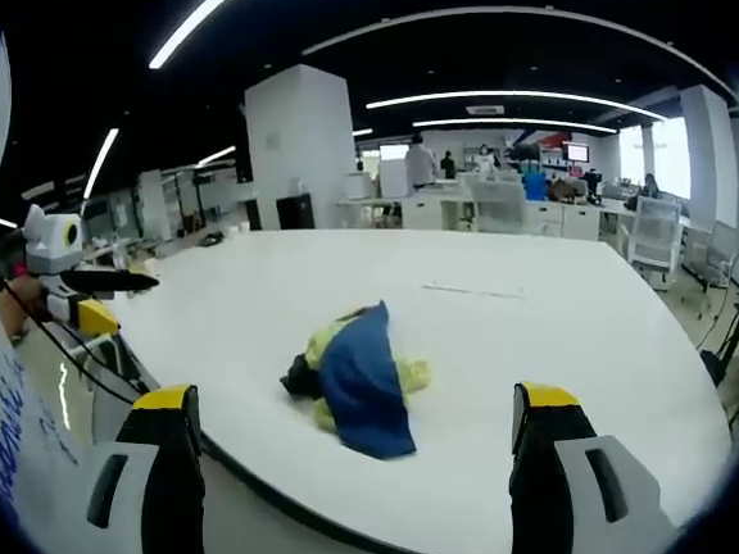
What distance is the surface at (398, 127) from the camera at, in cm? 628.6 centimetres.
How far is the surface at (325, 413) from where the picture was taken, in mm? 322 millimetres.
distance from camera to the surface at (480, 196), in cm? 186.0 centimetres.
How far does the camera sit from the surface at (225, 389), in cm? 38.6 centimetres.
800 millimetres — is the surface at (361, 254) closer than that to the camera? No.
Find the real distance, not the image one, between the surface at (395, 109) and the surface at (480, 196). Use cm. 507.8 centimetres.
